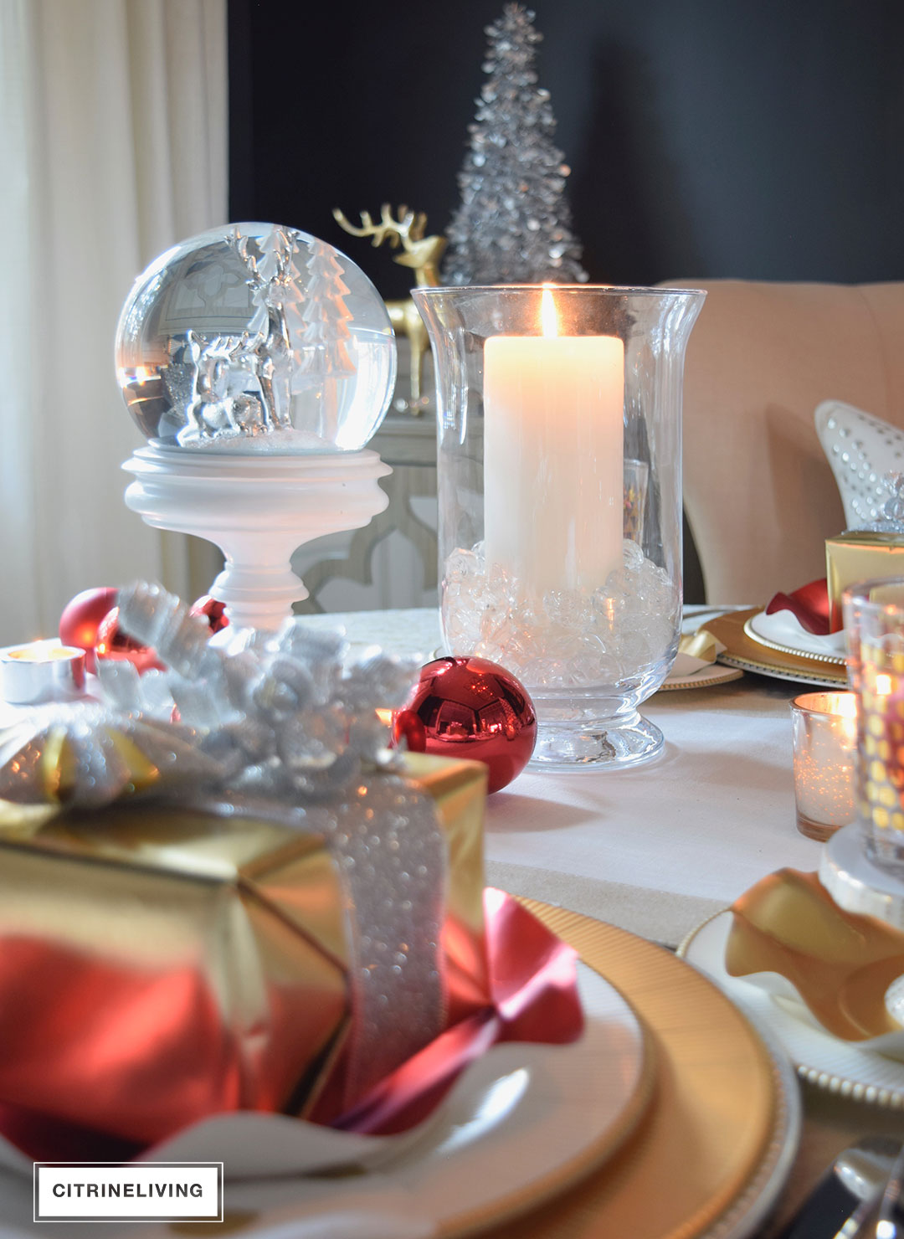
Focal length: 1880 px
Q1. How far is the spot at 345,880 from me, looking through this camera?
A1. It's about 0.671 metres away.

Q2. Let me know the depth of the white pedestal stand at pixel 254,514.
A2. About 1.071 metres.

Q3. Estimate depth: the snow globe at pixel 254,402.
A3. I'd say 1.135 metres.

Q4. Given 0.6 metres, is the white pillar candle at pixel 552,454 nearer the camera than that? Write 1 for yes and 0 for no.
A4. 0

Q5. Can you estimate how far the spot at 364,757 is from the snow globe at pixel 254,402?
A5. About 0.482 metres.

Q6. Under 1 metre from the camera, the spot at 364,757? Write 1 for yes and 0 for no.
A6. 1

